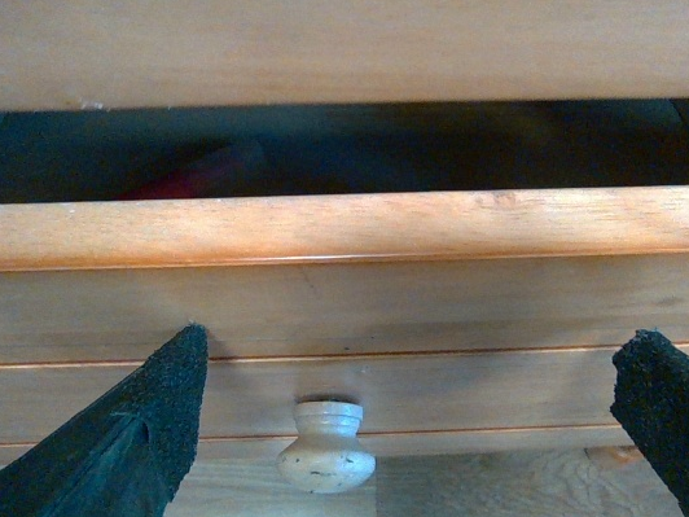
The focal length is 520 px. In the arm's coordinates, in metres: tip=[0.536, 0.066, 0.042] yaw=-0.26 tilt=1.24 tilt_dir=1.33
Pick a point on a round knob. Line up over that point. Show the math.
Round knob: pixel (328, 446)
Spot straight below the gripper: (406, 342)
Offset right in the picture ≈ -0.019 m
Offset up in the picture ≈ -0.008 m
Picture right, in the arm's axes = (cos(yaw), sin(yaw)) = (cos(-0.26), sin(-0.26)) = (0.966, -0.257)
Picture up, in the arm's axes = (-sin(yaw), cos(yaw)) = (0.257, 0.966)
Move = offset right · picture right + offset up · picture up = -0.019 · (0.966, -0.257) + (-0.008) · (0.257, 0.966) = (-0.020, -0.003) m
Goal = tip + move = (0.536, 0.066) + (-0.020, -0.003) = (0.516, 0.063) m
Length of the move = √((-0.020)² + (-0.003)²) = 0.02022 m
Already lined up (within 0.02 m)? 0.02022 ≥ 0.02, so no
